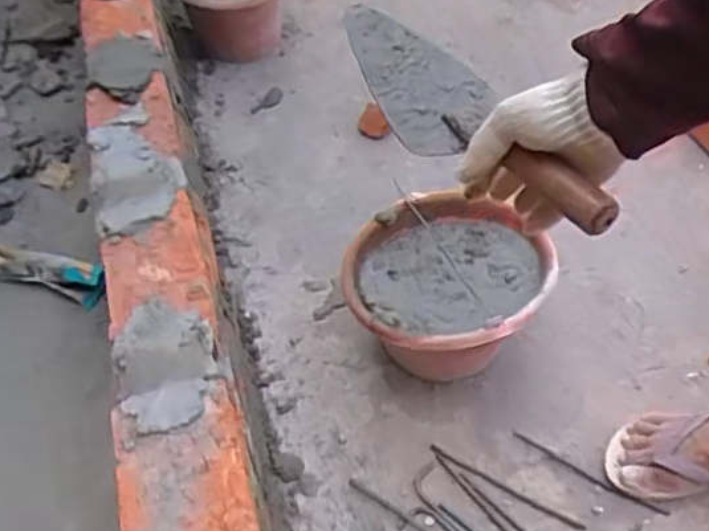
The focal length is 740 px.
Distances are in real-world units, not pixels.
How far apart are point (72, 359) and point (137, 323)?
0.293 meters

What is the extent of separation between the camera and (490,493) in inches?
34.63

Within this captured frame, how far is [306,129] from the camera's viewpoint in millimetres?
1255

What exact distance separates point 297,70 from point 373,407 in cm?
66.3

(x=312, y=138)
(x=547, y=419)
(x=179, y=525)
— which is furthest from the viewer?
(x=312, y=138)

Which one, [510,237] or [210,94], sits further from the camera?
[210,94]

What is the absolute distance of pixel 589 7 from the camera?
4.791 ft

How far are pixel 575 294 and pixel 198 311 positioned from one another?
0.559m

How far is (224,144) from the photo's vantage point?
123.5cm

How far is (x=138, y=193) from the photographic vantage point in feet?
2.633

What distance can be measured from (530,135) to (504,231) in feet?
1.389

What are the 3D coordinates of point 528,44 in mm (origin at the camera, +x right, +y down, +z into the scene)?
(327, -417, 1391)

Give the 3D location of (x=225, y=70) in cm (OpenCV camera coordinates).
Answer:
(-23.5, -35.6, 134.6)

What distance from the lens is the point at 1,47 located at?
139.9cm

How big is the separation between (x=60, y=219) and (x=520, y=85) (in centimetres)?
84.5

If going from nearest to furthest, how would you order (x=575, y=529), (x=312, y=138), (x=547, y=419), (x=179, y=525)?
1. (x=179, y=525)
2. (x=575, y=529)
3. (x=547, y=419)
4. (x=312, y=138)

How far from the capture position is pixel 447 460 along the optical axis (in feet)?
2.957

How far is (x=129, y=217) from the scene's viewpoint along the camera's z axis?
2.562ft

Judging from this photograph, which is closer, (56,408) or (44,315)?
(56,408)

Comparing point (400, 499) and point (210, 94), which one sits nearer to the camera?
point (400, 499)

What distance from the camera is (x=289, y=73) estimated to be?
1.318 meters

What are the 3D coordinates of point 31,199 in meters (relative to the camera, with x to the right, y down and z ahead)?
(-0.513, -0.105, 1.167)

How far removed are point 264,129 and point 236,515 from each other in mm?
795
